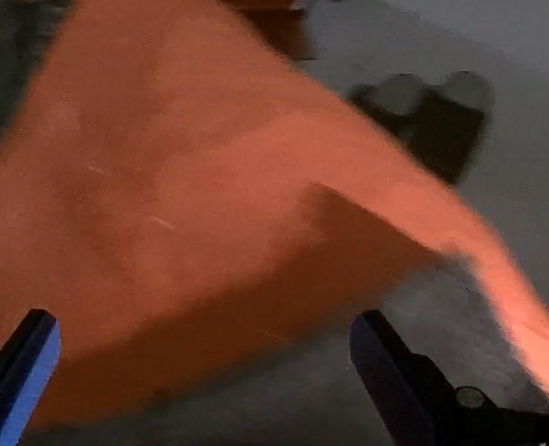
Does the gap between the lens and the spot at pixel column 162, row 267 exceed 4in? Write 1 for yes and 0 for no. 1
Work out how far the spot at pixel column 517, row 5 is from the camera's viewpoint. No need to be exact. 25in
Compare the depth of the spot at pixel column 99, row 55 and the spot at pixel column 542, row 166. Which is farther? the spot at pixel column 542, row 166
What depth would a depth sensor at the camera report for the spot at pixel column 141, row 278? No need to be exact. 9in
Which is closest to the camera between the spot at pixel column 306, row 35 and the spot at pixel column 456, row 31? the spot at pixel column 456, row 31
